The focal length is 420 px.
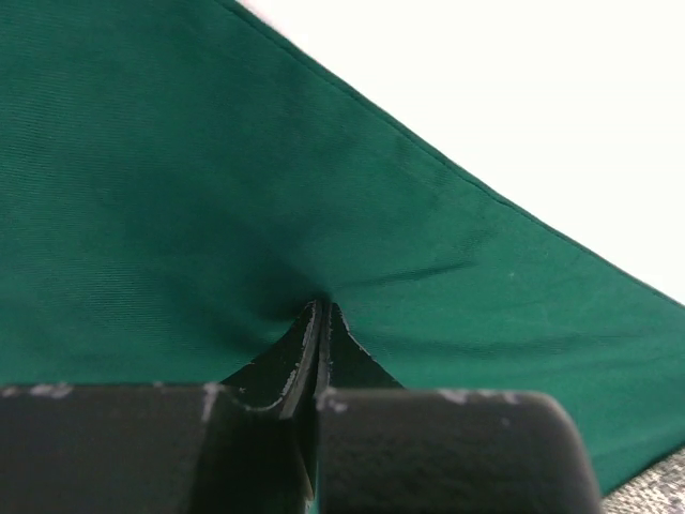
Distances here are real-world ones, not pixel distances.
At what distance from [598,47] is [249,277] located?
122 mm

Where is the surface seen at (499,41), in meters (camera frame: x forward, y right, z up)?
(0.110, 0.042, 0.058)

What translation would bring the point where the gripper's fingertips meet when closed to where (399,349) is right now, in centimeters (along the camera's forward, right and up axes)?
(2.2, 2.9, -1.8)

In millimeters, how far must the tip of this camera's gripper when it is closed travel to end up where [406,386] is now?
61

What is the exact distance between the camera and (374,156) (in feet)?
0.40

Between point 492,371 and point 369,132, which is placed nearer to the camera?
point 369,132

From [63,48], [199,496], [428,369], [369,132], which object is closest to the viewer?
[199,496]

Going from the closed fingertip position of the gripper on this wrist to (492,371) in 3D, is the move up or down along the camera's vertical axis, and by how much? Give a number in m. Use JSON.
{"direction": "down", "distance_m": 0.033}

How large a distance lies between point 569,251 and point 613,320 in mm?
58

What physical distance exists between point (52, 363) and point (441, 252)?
0.14m

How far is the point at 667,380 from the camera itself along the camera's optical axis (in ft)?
0.77

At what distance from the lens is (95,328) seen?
133 millimetres

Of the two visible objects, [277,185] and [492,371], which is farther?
[492,371]

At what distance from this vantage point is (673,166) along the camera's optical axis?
14.7 centimetres

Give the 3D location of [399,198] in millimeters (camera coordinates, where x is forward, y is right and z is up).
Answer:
(131, 18, 20)

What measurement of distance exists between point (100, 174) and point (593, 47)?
13.9 centimetres

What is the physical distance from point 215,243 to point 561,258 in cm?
12.9

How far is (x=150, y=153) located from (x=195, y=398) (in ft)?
0.31

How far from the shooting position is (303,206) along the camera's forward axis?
12.4cm

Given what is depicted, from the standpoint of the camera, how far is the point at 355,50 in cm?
10.4

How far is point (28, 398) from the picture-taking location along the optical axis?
0.03 m

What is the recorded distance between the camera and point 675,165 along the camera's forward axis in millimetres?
147

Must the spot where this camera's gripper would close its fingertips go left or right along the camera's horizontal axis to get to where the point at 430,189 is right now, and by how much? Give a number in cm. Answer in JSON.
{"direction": "right", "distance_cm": 3.3}

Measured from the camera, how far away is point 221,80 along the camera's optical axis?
0.10 m

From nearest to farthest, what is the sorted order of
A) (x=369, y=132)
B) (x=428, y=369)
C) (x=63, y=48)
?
(x=63, y=48) → (x=369, y=132) → (x=428, y=369)

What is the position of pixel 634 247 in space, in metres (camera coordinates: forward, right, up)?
(0.167, 0.118, 0.006)

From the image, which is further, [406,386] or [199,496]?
[406,386]
